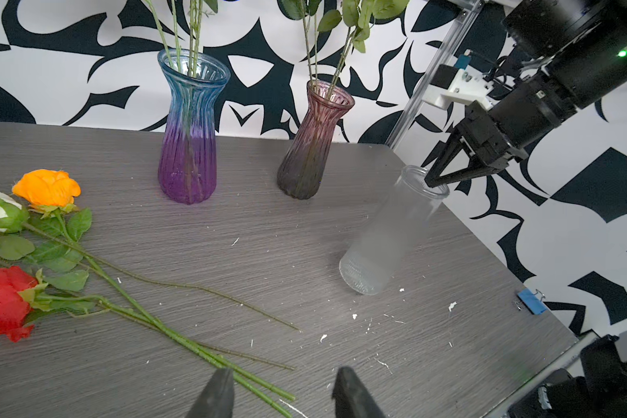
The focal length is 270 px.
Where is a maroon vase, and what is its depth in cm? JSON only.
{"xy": [300, 173], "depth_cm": 58.4}
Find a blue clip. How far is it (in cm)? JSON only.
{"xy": [527, 297], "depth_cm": 62.4}
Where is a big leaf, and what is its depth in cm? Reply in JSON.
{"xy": [80, 222], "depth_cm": 40.2}
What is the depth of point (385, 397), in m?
0.38
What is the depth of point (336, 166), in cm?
79.3
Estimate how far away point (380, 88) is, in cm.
86.1
